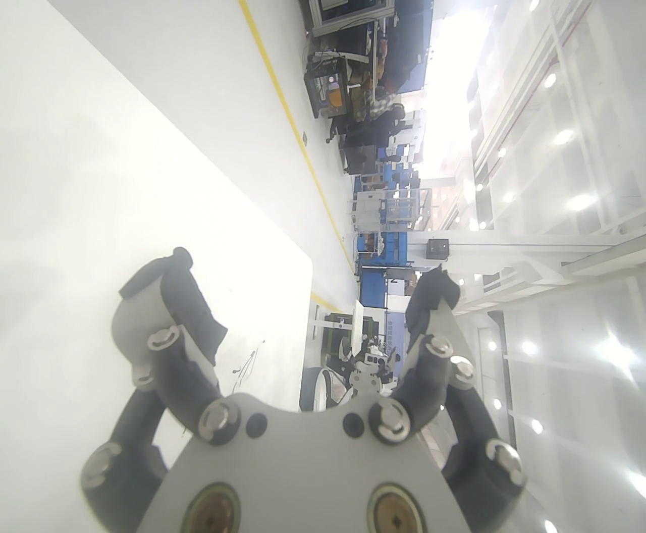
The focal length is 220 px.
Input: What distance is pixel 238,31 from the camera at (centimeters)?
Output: ~145.6 cm
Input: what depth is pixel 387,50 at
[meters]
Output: ~2.667 m
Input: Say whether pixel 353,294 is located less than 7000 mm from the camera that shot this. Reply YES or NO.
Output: YES
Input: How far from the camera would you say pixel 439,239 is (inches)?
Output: ~183.1 in
